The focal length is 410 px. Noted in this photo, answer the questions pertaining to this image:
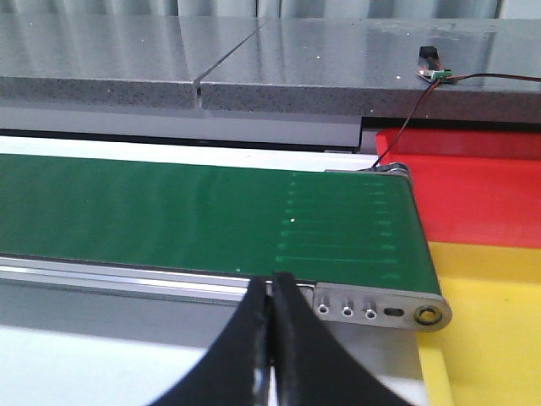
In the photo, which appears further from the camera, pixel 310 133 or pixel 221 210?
pixel 310 133

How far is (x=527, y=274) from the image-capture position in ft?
1.11

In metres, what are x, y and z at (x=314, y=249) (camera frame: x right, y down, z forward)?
(0.029, 0.038, 0.283)

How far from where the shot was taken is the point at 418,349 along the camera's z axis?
0.863ft

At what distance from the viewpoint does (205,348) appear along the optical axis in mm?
298

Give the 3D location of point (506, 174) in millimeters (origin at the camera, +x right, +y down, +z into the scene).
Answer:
(280, -23, 501)

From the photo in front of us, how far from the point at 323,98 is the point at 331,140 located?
67mm

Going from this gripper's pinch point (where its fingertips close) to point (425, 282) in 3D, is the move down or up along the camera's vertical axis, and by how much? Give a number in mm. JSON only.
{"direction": "down", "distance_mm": 21}

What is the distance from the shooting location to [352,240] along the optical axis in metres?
0.29

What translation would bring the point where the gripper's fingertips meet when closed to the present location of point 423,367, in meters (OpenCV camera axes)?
(0.089, 0.071, 0.131)

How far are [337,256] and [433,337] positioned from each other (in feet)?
0.25

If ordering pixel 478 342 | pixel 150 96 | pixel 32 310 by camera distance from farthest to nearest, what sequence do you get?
1. pixel 150 96
2. pixel 32 310
3. pixel 478 342

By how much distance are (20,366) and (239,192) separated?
20.0cm

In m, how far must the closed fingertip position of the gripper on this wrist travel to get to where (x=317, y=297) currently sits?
0.14

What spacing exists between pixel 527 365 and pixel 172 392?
291mm

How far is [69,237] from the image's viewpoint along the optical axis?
30.1 cm

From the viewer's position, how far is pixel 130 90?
1.874 ft

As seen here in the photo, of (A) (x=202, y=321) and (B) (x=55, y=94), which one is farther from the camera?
(B) (x=55, y=94)

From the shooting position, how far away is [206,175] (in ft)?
1.24

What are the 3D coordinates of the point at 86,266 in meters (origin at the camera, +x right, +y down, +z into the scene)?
(-0.124, 0.048, 0.277)

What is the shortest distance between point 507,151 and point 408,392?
1.251ft

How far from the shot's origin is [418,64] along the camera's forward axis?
1.980 ft

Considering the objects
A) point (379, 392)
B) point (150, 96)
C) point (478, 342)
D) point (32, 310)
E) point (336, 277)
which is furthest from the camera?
point (150, 96)

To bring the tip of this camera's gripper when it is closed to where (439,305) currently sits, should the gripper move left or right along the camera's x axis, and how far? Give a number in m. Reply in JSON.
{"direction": "right", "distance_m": 0.096}

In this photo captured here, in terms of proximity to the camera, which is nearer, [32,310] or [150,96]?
[32,310]

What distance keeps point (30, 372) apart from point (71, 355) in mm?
27

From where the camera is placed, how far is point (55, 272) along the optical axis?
282 mm
